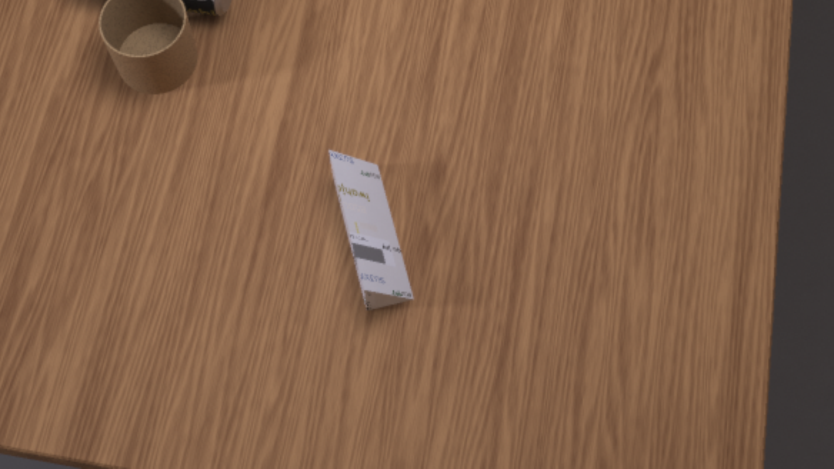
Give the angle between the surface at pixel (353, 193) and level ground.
Roughly 51 degrees.

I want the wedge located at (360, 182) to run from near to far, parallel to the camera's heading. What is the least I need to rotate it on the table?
Roughly 14 degrees.

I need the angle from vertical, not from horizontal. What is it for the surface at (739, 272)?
Roughly 90 degrees.

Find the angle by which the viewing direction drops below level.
Roughly 67 degrees.

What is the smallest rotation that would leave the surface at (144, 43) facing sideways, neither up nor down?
Roughly 90 degrees.

